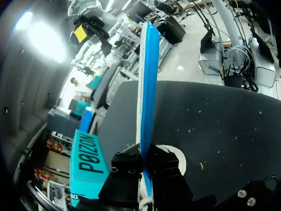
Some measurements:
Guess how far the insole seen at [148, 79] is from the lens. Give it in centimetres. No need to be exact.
Roughly 6 cm from the viewpoint.
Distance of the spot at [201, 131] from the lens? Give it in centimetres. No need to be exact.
Roughly 15 cm from the viewpoint.
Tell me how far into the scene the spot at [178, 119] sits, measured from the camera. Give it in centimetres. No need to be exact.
Its depth is about 20 cm.
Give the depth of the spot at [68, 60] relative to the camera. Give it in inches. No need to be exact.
The camera is 136 in from the spot at [68, 60].
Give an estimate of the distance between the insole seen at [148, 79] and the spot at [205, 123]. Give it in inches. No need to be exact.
approx 6 in
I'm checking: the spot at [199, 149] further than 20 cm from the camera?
no
